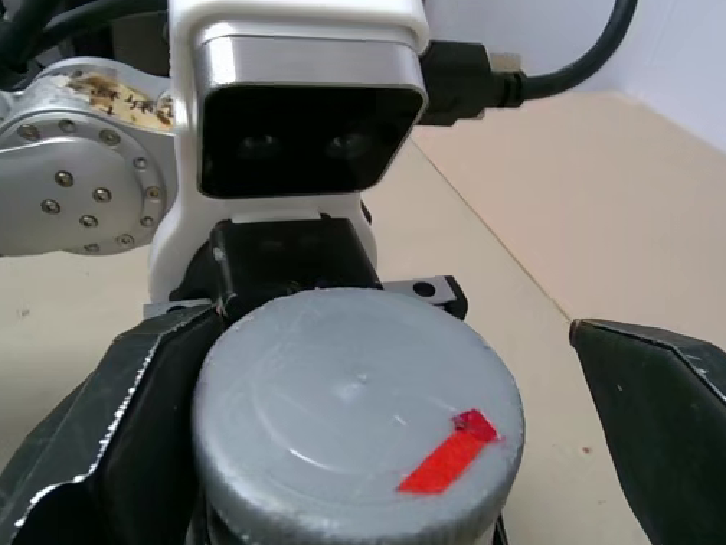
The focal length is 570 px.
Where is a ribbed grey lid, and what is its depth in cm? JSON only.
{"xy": [332, 390], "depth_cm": 8.0}
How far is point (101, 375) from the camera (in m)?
0.067
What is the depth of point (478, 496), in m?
0.068
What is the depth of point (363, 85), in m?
0.096
